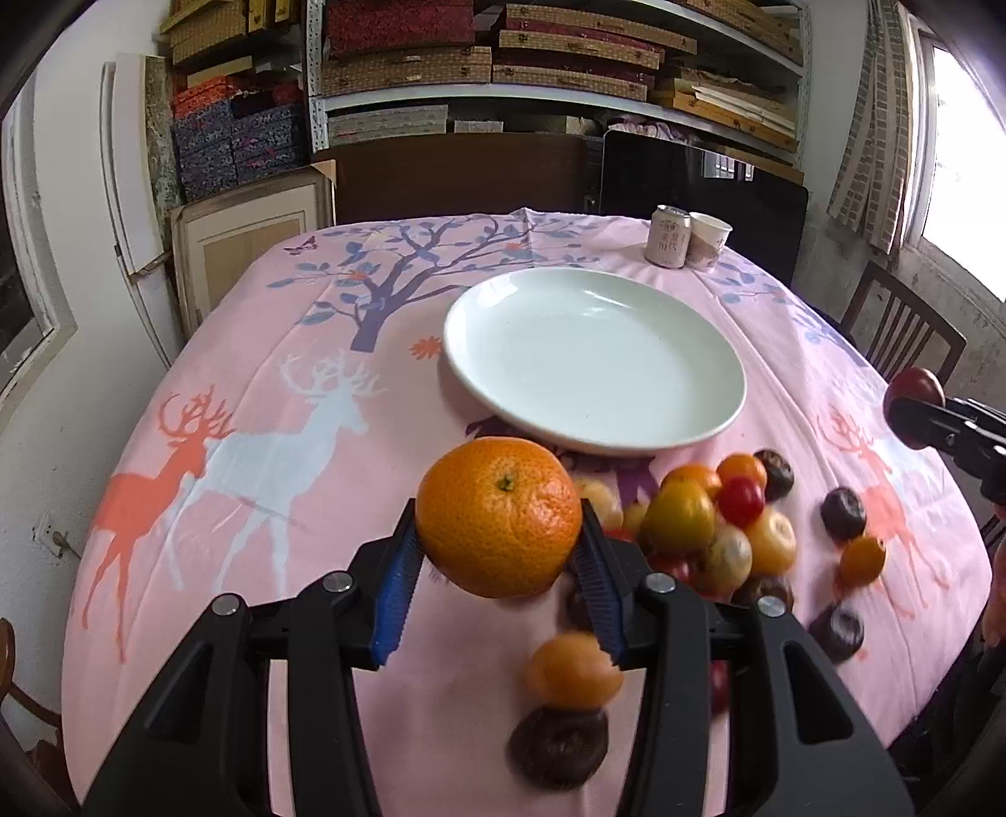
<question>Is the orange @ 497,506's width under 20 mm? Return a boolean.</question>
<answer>false</answer>
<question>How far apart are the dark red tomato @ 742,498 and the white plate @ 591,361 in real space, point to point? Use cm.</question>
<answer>That's roughly 18.0 cm.</answer>
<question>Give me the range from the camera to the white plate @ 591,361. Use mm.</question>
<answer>Roughly 326 mm.</answer>
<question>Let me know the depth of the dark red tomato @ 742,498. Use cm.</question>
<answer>It's roughly 18.2 cm from the lens.</answer>
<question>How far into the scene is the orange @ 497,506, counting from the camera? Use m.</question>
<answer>0.094 m from the camera.</answer>
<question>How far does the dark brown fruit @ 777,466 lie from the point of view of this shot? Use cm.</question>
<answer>Approximately 22.3 cm.</answer>
